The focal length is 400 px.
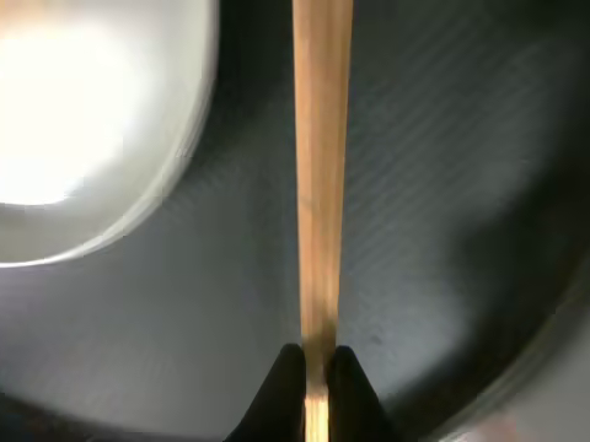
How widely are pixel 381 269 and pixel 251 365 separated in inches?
3.16

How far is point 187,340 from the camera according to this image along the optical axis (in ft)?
0.604

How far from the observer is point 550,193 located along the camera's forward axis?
0.126 m

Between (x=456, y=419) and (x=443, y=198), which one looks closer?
(x=443, y=198)

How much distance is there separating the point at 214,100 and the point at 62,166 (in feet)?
0.207

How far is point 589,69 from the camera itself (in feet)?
0.351

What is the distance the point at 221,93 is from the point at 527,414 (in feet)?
0.623

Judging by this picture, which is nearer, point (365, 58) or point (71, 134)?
point (365, 58)

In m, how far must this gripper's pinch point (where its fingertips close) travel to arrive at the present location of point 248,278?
0.071

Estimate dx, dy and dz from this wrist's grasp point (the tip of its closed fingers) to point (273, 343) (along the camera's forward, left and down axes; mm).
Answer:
(82, 14, 20)

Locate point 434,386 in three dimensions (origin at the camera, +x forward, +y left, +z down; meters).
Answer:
(0.177, -0.063, 0.075)

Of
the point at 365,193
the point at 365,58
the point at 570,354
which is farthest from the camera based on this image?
the point at 570,354

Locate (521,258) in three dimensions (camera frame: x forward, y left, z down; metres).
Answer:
(0.139, -0.082, 0.013)

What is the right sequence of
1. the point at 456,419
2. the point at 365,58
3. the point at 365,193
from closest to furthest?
the point at 365,58 < the point at 365,193 < the point at 456,419

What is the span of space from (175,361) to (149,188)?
91 mm

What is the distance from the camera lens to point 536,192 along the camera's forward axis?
126mm

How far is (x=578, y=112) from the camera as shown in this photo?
0.113m

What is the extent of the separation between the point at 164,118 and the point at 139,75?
0.047 feet

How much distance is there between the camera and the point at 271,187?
140 mm

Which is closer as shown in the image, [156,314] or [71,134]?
[71,134]

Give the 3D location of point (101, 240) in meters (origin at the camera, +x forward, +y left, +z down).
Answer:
(0.160, 0.076, 0.007)

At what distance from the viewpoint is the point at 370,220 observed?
14.1 centimetres

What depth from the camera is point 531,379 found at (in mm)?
167

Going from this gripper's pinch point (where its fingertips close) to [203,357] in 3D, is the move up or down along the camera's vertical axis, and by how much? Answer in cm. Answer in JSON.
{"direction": "down", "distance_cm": 2.9}

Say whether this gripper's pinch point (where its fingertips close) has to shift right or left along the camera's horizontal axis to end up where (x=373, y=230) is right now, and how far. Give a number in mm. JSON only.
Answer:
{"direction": "right", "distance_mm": 23}

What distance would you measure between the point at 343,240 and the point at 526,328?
83 millimetres

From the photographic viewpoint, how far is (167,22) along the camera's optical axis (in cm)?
11.7
